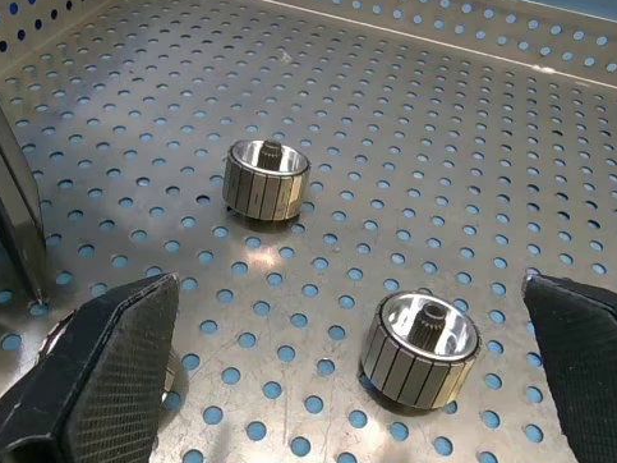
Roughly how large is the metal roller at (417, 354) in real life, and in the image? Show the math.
True size ≈ 3.7 cm
Endpoints: (398, 402), (439, 300)
Apparent size = √((439 − 398)² + (402 − 300)²) = 110 px
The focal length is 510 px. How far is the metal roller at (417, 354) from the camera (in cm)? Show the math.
Depth = focal length × true size / apparent size = 510 × 3.7 / 110 = 17.2 cm
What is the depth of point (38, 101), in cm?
26.4
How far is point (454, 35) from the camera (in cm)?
35.6
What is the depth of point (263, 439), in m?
0.161
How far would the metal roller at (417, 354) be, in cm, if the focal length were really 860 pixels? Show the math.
Depth = focal length × true size / apparent size = 860 × 3.7 / 110 = 28.9 cm
